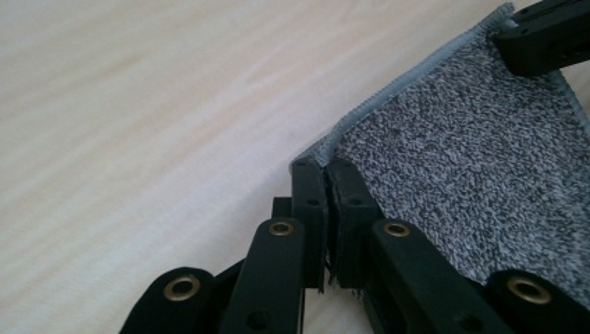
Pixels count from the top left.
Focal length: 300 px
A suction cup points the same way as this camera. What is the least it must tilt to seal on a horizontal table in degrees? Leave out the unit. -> 24
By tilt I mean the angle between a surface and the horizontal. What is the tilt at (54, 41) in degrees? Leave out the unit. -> 0
